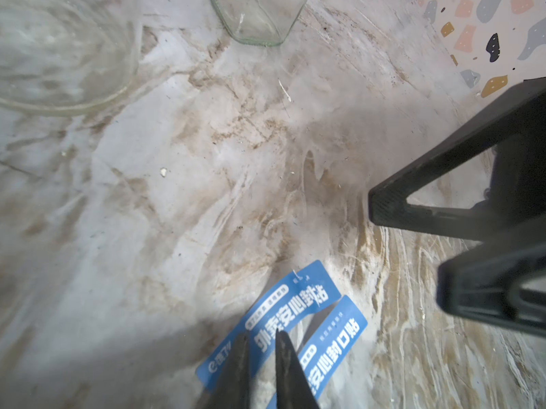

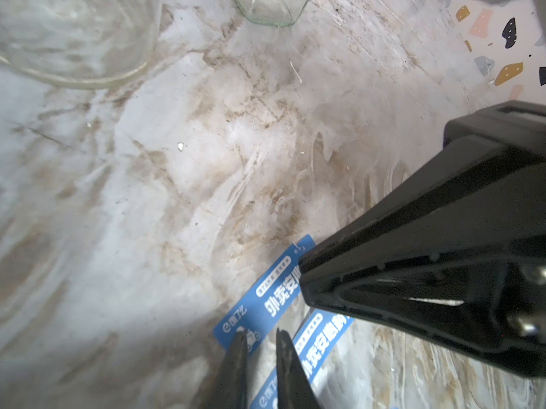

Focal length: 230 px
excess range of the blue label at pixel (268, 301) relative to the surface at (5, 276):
0.040 m
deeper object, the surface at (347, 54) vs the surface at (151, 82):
the surface at (347, 54)
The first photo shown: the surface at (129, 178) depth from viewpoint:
0.095 m
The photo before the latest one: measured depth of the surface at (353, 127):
0.202 m
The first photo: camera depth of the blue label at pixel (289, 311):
0.107 m
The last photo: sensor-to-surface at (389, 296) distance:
0.090 m
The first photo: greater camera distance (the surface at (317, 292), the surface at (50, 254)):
the surface at (317, 292)
